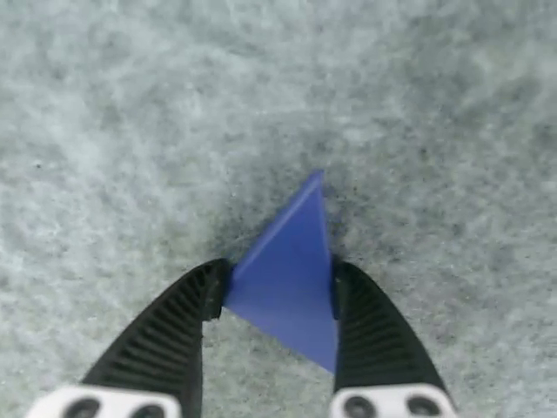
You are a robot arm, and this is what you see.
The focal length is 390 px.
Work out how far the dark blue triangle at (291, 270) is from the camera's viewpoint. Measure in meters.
The dark blue triangle at (291, 270) sits about 0.111 m away.

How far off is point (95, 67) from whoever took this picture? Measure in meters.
The camera is 0.098 m from point (95, 67).

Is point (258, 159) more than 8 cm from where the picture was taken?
Yep.

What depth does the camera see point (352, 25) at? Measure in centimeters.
Roughly 9.5 cm.

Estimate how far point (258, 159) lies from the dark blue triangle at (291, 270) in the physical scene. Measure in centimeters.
Best guess: 3.3 cm.

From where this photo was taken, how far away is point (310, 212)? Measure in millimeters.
Maybe 106 mm.

